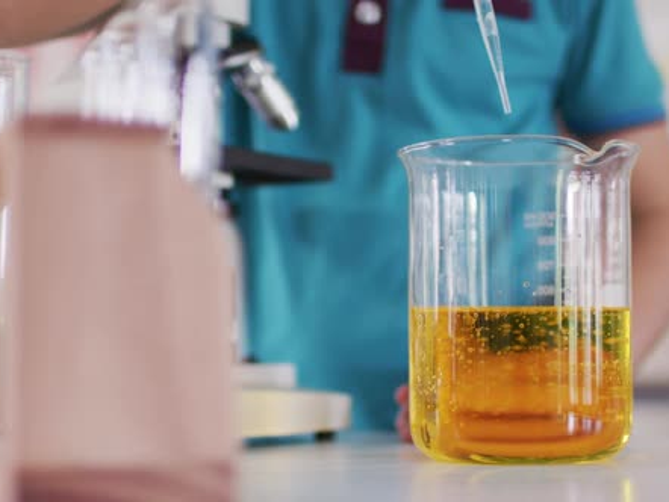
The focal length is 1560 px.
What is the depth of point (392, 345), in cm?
103.1
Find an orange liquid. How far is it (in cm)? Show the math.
Pixel: (519, 383)
Edges: (410, 383), (631, 386)
Span in pixels = sqrt((631 - 410)^2 + (386 - 383)^2) = 221 px
Physical span ≈ 9.8 cm
Distance = focal length * physical span / span in pixels = 1560 * 9.8 / 221 = 69.2 cm
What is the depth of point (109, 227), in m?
0.536
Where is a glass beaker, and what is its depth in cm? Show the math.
Pixel: (518, 300)
Edges: (518, 136), (521, 460)
Span in pixels = sqrt((521 - 518)^2 + (460 - 136)^2) = 324 px
Physical span ≈ 14.7 cm
Distance = focal length * physical span / span in pixels = 1560 * 14.7 / 324 = 70.8 cm
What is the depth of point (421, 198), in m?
0.737
